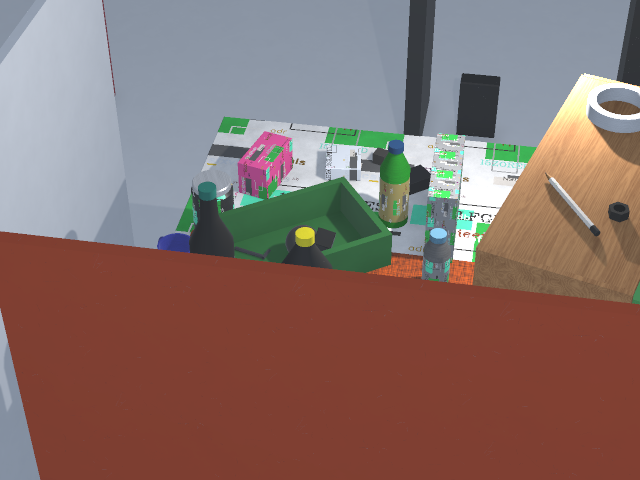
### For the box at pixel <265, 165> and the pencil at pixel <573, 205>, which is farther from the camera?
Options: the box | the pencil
the box

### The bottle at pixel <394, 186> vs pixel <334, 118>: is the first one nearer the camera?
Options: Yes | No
Yes

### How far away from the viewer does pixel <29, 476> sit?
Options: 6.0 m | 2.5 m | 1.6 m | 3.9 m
2.5 m

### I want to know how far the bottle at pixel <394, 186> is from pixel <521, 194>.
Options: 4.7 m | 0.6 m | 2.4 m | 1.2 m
0.6 m

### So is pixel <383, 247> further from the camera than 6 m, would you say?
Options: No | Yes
No

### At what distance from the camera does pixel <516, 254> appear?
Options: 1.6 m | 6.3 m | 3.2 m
1.6 m

